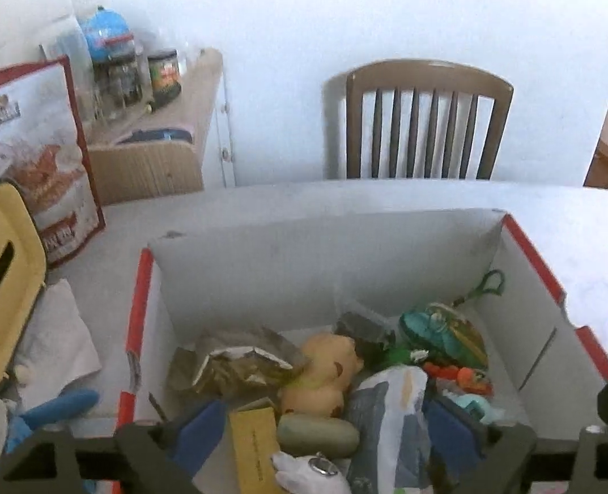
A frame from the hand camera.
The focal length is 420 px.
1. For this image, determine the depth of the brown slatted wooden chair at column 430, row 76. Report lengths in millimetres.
973 millimetres
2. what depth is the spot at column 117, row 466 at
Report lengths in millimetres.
78 millimetres
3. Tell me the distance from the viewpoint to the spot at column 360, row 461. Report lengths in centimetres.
22.9 centimetres
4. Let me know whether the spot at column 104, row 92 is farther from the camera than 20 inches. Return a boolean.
True
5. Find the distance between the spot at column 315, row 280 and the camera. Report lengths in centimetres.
32.6 centimetres
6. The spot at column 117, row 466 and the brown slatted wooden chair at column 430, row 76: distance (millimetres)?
1076 millimetres
